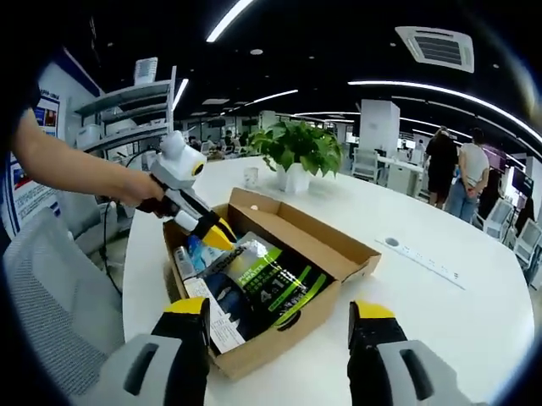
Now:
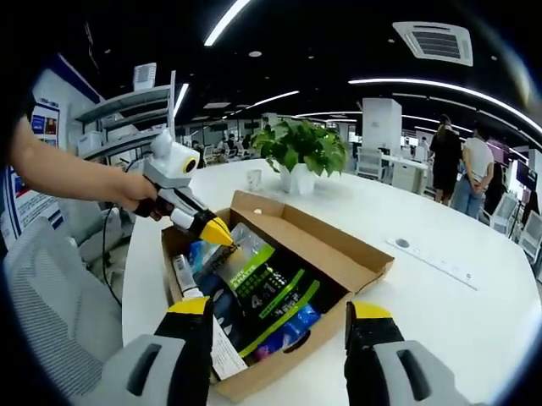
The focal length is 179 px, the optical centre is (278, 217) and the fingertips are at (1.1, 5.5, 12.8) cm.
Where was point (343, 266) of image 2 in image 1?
[330, 257]
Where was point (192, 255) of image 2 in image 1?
[192, 247]
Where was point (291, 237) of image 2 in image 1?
[285, 231]
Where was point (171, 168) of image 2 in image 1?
[181, 171]
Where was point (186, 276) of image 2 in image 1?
[187, 266]
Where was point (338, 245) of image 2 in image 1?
[326, 240]
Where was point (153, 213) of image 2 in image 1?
[156, 210]
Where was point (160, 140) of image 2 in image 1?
[172, 142]
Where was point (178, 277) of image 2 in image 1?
[178, 267]
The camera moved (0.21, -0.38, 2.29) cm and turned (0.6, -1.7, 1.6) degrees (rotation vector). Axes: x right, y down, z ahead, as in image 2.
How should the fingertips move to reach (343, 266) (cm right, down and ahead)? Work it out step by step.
Match in image 1: (330, 257)
Lens distortion: small
Without the rotation = (330, 257) rotated by (-0.6, 1.7, -1.6) degrees = (337, 258)
Parallax in y = 258 - 266 = -8 px, too small to triangulate
Depth by eye ≈ 26.9 cm
Right of the camera ≈ 10.5 cm
Down from the camera ≈ 7.8 cm
Offset = (right, down, depth) - fingertips = (10.5, 7.8, 26.9) - (1.1, 5.5, 12.8) = (9.4, 2.3, 14.1) cm
Between the fingers? no
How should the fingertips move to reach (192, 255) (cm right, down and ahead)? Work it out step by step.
Match in image 1: (192, 247)
Lens distortion: small
Without the rotation = (192, 247) rotated by (-0.6, 1.7, -1.6) degrees = (199, 251)
Parallax in x = 199 - 192 = 7 px, too small to triangulate
Depth by eye ≈ 30.8 cm
Right of the camera ≈ -16.3 cm
Down from the camera ≈ 7.0 cm
Offset = (right, down, depth) - fingertips = (-16.3, 7.0, 30.8) - (1.1, 5.5, 12.8) = (-17.4, 1.5, 18.0) cm
Between the fingers? no
